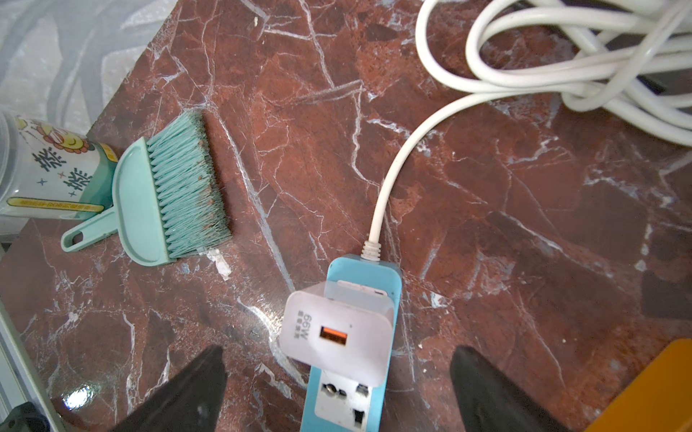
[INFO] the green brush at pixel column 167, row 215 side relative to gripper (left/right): Left
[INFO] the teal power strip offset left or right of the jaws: 8mm right
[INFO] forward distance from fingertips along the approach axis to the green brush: 139mm
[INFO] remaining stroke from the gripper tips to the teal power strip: 67mm
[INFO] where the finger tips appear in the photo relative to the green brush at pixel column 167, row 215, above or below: Below
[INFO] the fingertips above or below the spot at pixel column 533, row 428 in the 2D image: Above
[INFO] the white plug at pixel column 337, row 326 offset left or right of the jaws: 1mm left
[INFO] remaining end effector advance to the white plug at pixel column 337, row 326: 15mm
